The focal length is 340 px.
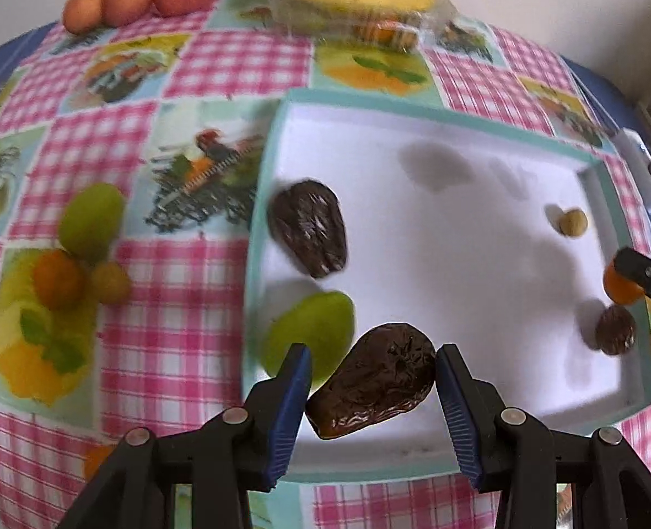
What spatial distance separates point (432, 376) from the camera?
112mm

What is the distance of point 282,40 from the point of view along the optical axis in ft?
0.909

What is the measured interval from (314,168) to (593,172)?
0.262 m

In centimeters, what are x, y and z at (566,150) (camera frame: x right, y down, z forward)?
(20.9, -10.2, 23.0)

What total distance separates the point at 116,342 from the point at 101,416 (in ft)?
0.150

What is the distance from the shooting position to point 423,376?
0.110 m

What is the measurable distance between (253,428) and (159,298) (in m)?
0.133

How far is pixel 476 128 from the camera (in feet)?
0.743

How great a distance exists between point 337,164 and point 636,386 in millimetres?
298

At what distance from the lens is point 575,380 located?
182 millimetres

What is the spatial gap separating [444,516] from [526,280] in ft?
0.541

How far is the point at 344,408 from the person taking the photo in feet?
0.340

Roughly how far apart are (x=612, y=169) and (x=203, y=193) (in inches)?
15.83

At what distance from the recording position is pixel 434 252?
0.669 feet

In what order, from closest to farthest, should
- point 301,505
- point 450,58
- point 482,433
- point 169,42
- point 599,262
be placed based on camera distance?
point 482,433 < point 301,505 < point 599,262 < point 169,42 < point 450,58

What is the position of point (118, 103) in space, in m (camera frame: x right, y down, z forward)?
(-0.183, -0.135, 0.228)

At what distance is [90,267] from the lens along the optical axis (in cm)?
18.2

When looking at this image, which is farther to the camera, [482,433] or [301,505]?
[301,505]

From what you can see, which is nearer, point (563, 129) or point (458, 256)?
point (458, 256)

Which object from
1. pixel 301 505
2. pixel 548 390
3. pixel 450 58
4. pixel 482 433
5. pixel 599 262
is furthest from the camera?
pixel 450 58

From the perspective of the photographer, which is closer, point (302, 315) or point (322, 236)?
point (302, 315)

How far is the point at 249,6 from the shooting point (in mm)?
307

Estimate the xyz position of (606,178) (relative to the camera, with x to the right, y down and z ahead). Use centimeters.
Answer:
(25.5, -8.0, 22.5)
